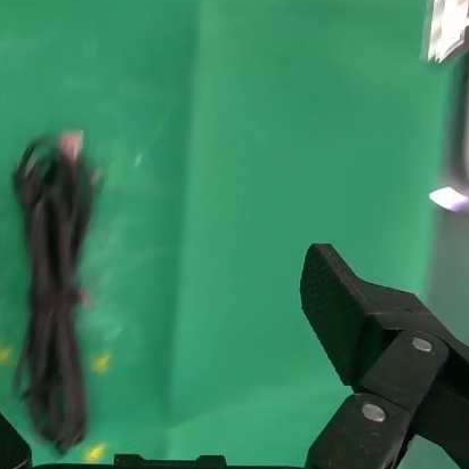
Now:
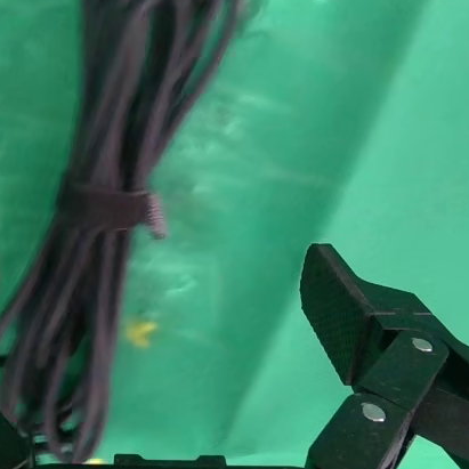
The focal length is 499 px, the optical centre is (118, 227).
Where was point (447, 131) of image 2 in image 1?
[234, 208]
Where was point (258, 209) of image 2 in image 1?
[143, 278]
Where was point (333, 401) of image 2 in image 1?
[233, 380]
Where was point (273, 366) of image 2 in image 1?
[186, 367]
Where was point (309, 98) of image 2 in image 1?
[149, 213]
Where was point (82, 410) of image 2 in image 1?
[80, 418]
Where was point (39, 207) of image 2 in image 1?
[25, 307]
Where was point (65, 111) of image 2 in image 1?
[25, 254]
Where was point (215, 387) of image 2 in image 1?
[156, 387]
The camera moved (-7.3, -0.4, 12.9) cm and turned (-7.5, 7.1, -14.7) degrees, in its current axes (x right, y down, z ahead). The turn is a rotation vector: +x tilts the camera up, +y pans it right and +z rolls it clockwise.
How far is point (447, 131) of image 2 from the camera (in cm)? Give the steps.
Same point in image 1: (234, 208)
Lens distortion: small
Without the rotation = (234, 208) rotated by (7.5, -7.1, 14.7) degrees = (181, 166)
Disparity in x = 181 - 447 = -266 px
Pixels from centre = 181 - 118 = 63 px
Depth = (focal length × move right - pixels from centre × move ahead) / disparity = (499 × (-7.3) - 63 × 12.9) / (-266) = (-3642.7 - 812.7) / (-266) = -4455.4 / (-266) = 16.7 cm
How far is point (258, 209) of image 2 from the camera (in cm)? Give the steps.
Same point in image 1: (143, 278)
Lens distortion: small
Without the rotation = (143, 278) rotated by (7.5, -7.1, 14.7) degrees = (76, 210)
Disparity in x = 76 - 258 = -182 px
Pixels from centre = 76 - 118 = -42 px
Depth = (focal length × move right - pixels from centre × move ahead) / disparity = (499 × (-7.3) - (-42) × 12.9) / (-182) = (-3642.7 - (-541.8)) / (-182) = -3100.9 / (-182) = 17.0 cm
